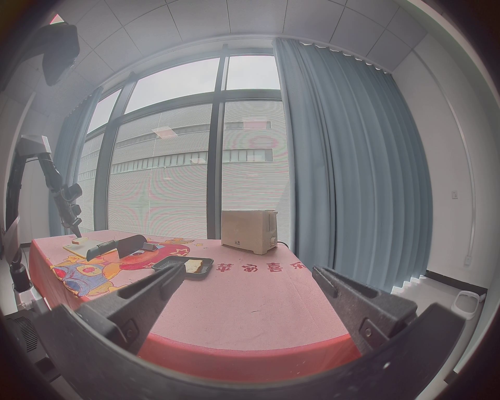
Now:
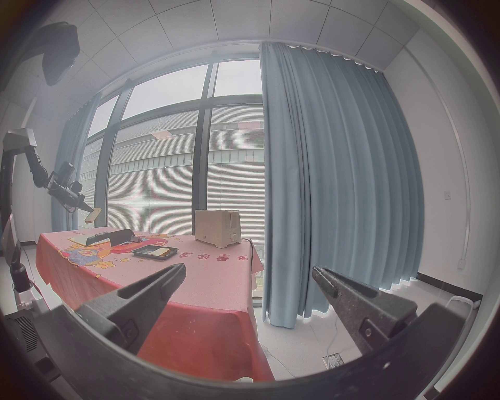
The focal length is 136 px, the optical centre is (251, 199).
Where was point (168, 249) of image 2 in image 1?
[200, 261]
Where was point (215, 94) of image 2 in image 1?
[227, 88]
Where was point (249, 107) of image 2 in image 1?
[264, 102]
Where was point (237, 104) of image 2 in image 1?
[252, 99]
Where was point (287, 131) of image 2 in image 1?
[312, 128]
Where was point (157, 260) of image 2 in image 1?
[193, 278]
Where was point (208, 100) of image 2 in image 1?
[221, 93]
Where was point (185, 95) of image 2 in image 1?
[195, 89]
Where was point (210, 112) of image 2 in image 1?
[223, 106]
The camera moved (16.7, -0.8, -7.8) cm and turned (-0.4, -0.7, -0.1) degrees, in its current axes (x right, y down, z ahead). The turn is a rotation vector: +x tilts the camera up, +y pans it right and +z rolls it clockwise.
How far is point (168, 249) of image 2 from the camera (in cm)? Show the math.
Same point in image 1: (200, 261)
Lens distortion: too large to triangulate
Depth ~ 44.7 cm
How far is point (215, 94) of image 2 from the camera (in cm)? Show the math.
Same point in image 1: (227, 88)
Lens distortion: too large to triangulate
Depth ~ 119.9 cm
